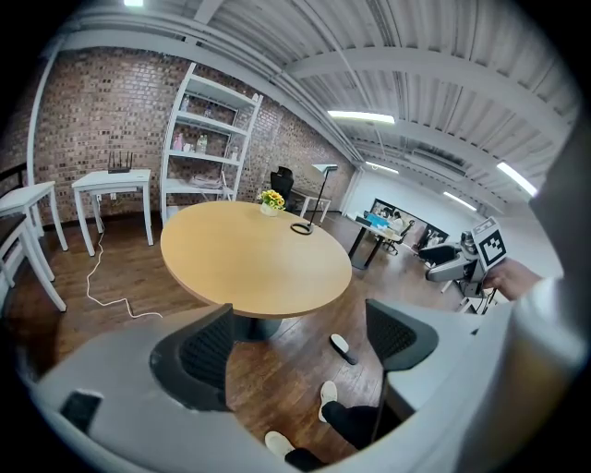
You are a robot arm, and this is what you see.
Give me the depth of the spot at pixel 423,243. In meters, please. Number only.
4.78
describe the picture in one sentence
A fisheye view of a room with a brick wall and wood floor, with a round tan table in the middle and a person's feet and a hand-held device visible nearby.
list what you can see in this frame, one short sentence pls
A round table with a lamp and yellow flowers, a white shelf unit, small white tables, a white cable on the floor and a hand holding a device with a square black-and-white marker.
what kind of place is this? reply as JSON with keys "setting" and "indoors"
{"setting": "open office or workspace", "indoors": true}
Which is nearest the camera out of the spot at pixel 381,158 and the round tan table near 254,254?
round tan table near 254,254
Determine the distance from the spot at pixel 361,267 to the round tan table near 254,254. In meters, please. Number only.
2.37
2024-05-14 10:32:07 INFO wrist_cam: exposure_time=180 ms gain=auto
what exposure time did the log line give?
180 ms
